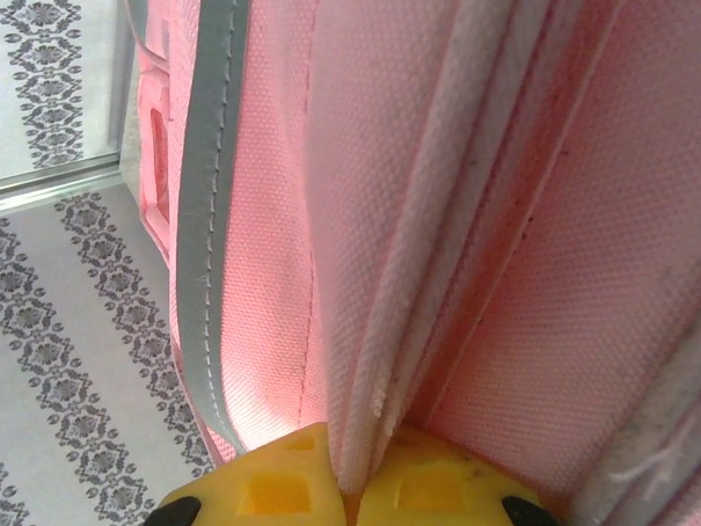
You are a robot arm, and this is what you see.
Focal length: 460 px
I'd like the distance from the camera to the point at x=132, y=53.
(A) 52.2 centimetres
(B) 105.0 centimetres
(A) 52.2 centimetres
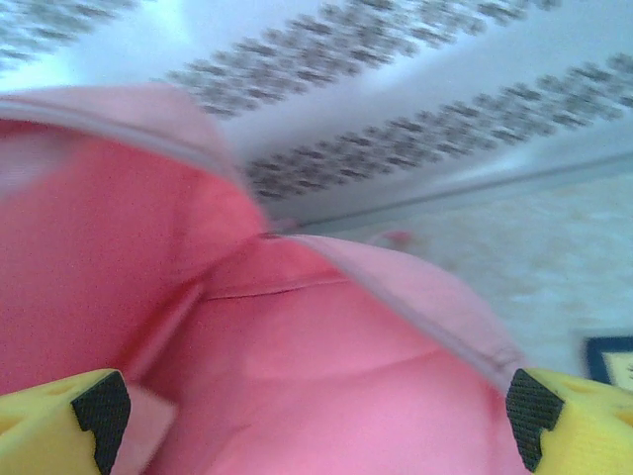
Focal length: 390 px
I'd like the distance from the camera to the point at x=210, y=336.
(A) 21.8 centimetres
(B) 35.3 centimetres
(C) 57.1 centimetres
(B) 35.3 centimetres
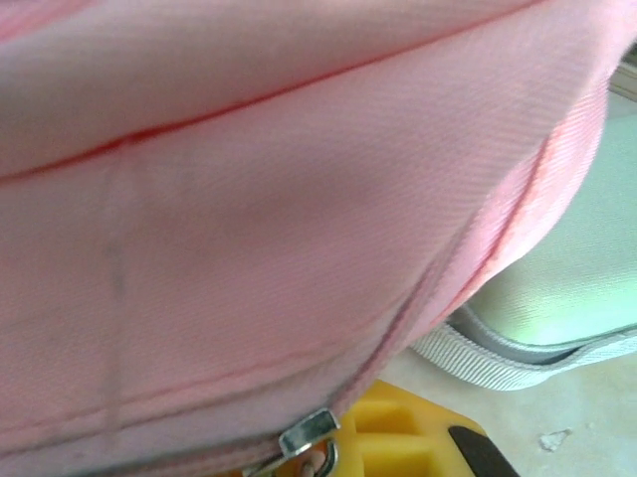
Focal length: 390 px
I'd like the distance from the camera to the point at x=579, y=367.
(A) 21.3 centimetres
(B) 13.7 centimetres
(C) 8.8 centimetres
(B) 13.7 centimetres
